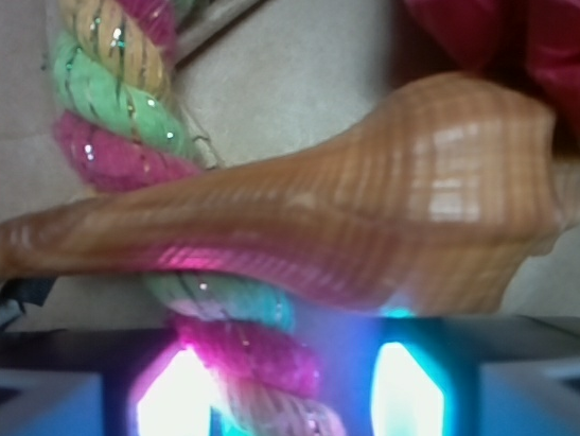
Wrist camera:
Query: What's the distance to the spot at column 37, row 128 from the camera position in millimetres? No need to be exact. Leave out the unit.
Result: 47
Query: How far is the spot at column 403, row 35 away from the spot at column 386, row 76 in millimetres? No need to be exact. Leave out the unit.
Result: 7
Query: What's the distance to the spot at column 267, row 84 from the camera position in millimetres? No need to be exact. Leave out the unit.
Result: 49
Query: depth from camera for the spot at column 327, row 84
In millimetres, please. No need to be exact. Leave out the unit.
Result: 49
Query: distance camera the spot at column 386, row 76
In millimetres, please. No need to be exact. Leave out the unit.
Result: 50
Query: What's the depth to the spot at column 10, row 143 in millimetres? No need to be exact. Leave out the unit.
Result: 47
Query: Distance of the spot at column 403, row 35 from the lens in millimetres? No need to be exact. Leave out the unit.
Result: 51
